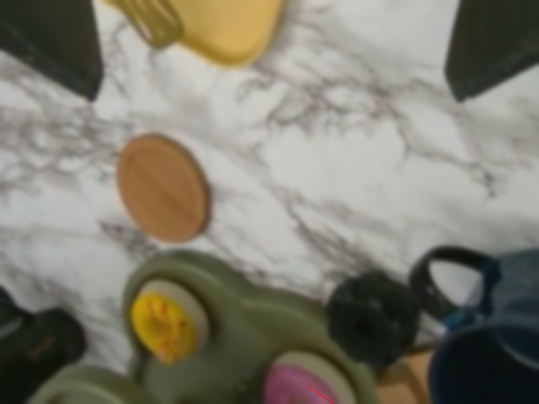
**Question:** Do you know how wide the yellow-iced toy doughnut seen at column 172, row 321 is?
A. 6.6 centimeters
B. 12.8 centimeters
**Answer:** A

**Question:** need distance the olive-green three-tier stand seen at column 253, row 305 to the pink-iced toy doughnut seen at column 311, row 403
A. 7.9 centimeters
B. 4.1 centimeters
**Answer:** A

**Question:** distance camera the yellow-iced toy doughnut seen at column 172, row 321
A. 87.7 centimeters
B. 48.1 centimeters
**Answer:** B

